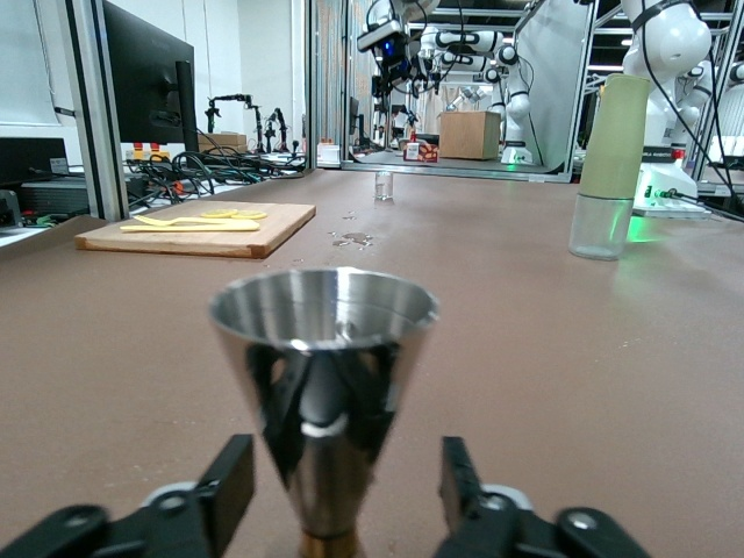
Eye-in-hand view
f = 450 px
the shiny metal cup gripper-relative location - 0 cm to the left, then 4 cm up, then 5 cm back
